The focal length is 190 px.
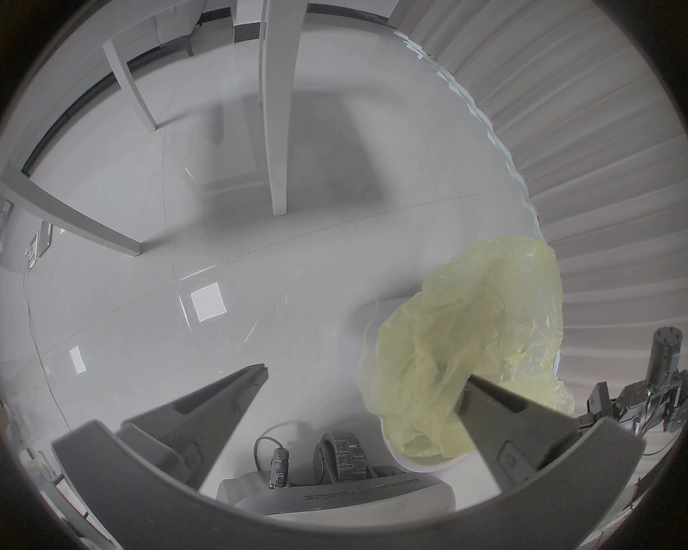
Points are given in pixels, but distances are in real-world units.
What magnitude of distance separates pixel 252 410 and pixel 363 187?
0.553 meters

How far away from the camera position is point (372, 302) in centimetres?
39.3

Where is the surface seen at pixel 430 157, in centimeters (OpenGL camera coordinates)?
(29.0, 38.9, -51.4)

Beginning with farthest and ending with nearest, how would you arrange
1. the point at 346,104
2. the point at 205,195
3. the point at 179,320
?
1. the point at 346,104
2. the point at 205,195
3. the point at 179,320

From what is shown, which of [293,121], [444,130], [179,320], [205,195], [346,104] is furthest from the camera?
[444,130]

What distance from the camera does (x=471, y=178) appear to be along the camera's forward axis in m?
0.569

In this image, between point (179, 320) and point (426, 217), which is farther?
point (426, 217)

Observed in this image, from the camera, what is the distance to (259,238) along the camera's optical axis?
1.125 ft

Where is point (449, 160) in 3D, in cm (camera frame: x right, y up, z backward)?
(38.4, 41.1, -54.4)

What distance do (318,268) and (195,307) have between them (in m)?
0.255

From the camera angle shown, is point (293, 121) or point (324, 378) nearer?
point (324, 378)

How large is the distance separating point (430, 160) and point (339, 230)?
0.421m

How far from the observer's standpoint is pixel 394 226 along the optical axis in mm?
432

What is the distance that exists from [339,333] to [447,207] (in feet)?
1.560

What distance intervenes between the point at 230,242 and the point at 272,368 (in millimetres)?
258

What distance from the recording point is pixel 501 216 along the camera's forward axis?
1.976 feet

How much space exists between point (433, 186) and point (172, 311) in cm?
72.6

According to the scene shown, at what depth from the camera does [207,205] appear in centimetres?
31.8

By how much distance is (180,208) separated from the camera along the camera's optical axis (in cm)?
29.9

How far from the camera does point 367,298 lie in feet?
1.282

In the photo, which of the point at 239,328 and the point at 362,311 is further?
the point at 362,311

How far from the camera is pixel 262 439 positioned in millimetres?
292

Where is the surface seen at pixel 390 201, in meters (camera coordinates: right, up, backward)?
(0.118, 0.184, -0.439)
